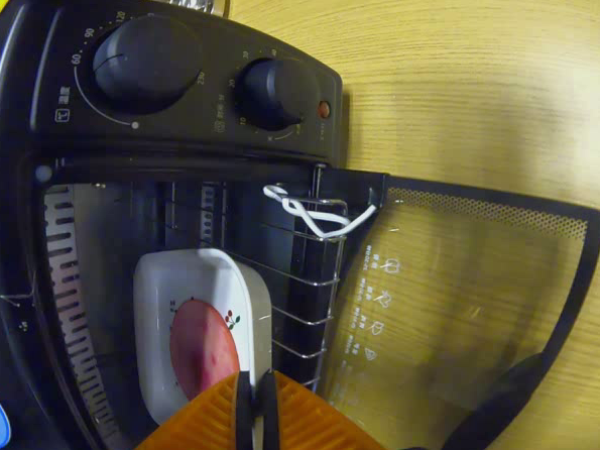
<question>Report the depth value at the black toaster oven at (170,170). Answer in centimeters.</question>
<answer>Approximately 11.6 centimeters.</answer>
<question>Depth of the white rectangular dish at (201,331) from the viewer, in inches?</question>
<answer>7.3 inches or so.</answer>
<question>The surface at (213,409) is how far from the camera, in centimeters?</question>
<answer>About 10.4 centimeters.</answer>
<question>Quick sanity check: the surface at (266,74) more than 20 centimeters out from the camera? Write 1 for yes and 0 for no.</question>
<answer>0</answer>
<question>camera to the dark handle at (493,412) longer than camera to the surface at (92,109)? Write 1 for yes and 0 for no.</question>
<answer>1</answer>
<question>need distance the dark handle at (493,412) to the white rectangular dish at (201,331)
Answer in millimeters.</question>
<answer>It comes to 209 millimeters.</answer>
